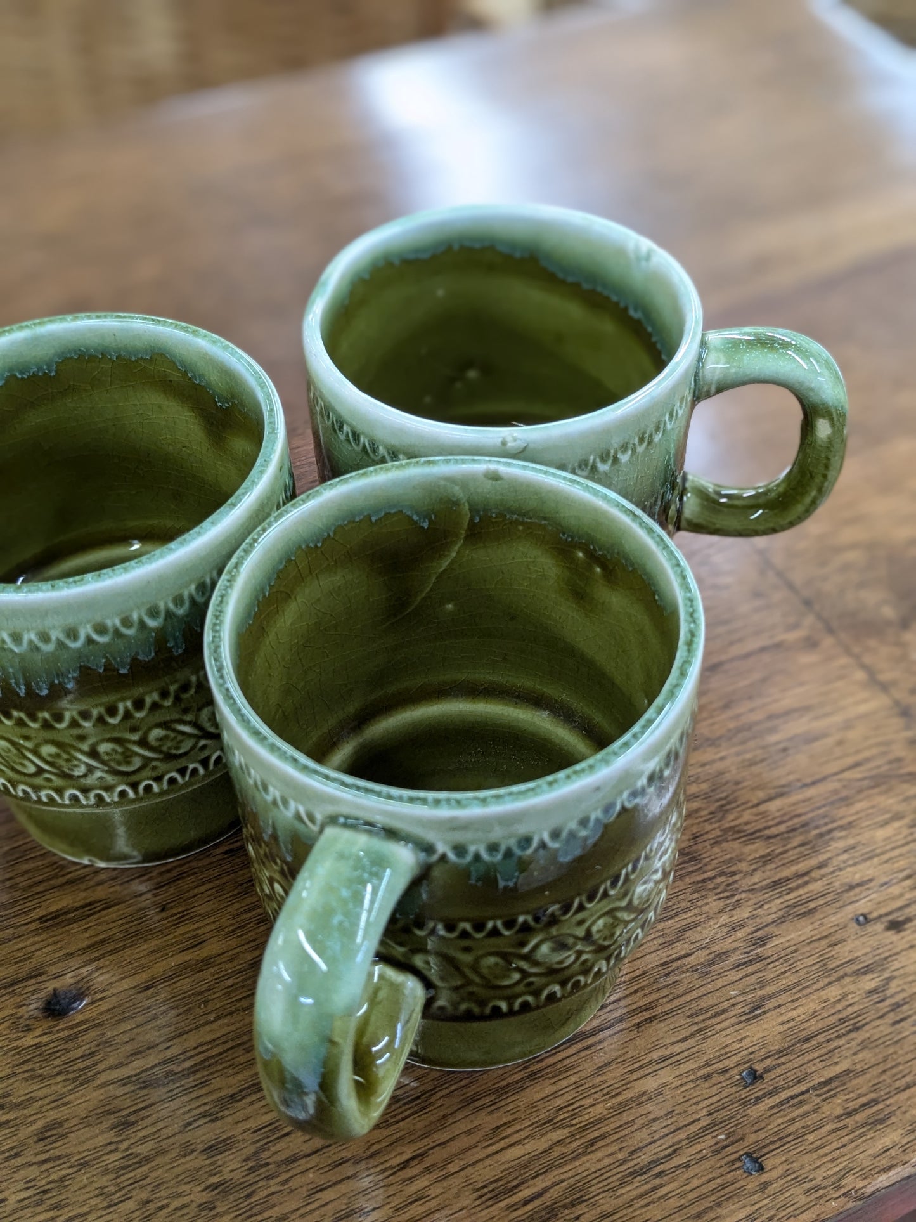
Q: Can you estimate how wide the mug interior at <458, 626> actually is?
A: That'd be about 0.084 meters.
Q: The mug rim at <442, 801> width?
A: Looks like 0.080 meters.
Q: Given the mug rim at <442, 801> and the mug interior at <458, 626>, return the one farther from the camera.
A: The farther one is the mug interior.
